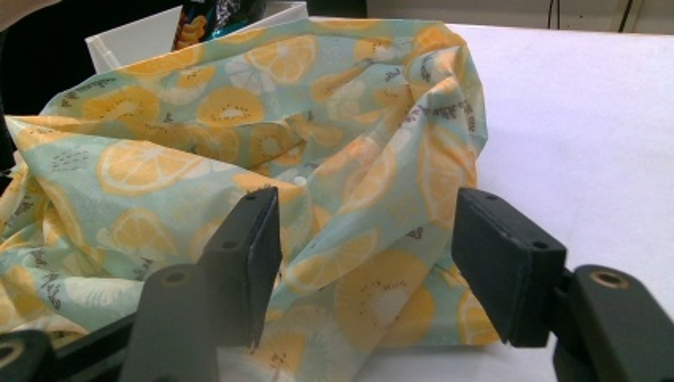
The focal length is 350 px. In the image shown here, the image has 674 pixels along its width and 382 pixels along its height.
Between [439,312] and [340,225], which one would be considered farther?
[439,312]

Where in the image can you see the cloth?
(239, 120)

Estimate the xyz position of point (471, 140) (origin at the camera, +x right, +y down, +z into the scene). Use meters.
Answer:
(0.066, -0.024, 0.169)

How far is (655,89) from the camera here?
11.12 inches

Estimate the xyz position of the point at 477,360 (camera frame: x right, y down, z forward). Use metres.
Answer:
(0.065, 0.078, 0.158)

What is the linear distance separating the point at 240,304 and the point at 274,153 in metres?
0.21

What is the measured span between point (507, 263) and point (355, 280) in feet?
0.27

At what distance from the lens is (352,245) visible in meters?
0.13

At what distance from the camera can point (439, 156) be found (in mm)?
150

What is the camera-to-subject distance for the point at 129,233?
16.6 centimetres

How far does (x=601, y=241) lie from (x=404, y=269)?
0.12 m

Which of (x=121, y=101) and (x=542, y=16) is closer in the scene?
(x=121, y=101)

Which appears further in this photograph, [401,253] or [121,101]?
[121,101]

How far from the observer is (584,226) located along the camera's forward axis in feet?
0.65

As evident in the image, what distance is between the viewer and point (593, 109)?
0.28 metres

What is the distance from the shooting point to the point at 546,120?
28.1 centimetres

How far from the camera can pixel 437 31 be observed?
8.27 inches

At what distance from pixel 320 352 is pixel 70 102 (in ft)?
0.79
